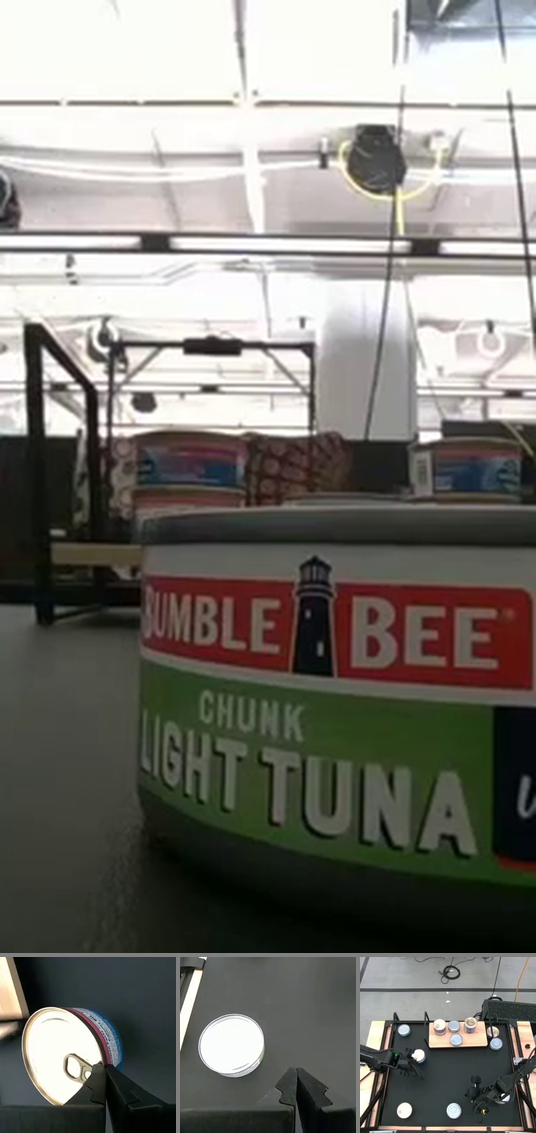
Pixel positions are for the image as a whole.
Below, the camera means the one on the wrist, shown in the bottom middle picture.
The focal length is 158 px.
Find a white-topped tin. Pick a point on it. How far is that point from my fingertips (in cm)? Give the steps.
Where the fingertips would meet: at (297, 1073), depth ≈ 10.9 cm
White-topped tin: at (231, 1044), depth ≈ 20.6 cm
Ahead = object depth − fingertip depth = 20.6 − 10.9 = 9.7 cm
Right of the fingertips ≈ -7.7 cm
Down from the fingertips ≈ -2.1 cm
Total distance = √(ahead² + right² + down²) = √(9.7² + (-7.7)² + (-2.1)²) = 12.6 cm
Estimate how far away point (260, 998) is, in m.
0.278
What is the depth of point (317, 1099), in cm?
6.3
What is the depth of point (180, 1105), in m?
0.205
